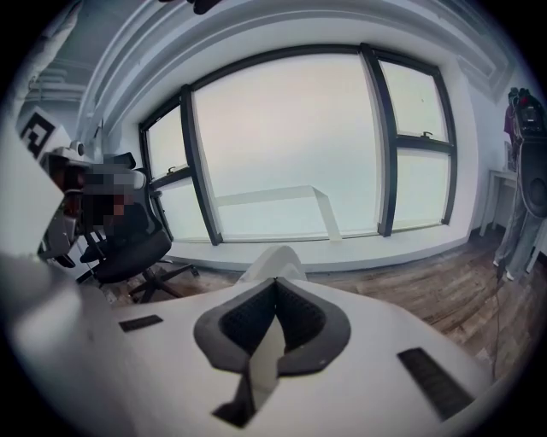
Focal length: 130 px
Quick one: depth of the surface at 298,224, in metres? 1.163 metres
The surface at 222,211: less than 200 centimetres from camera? Yes
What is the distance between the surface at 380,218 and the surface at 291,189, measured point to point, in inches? 33.7 inches
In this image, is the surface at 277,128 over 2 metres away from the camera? No
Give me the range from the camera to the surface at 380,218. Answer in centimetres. 97.4 centimetres
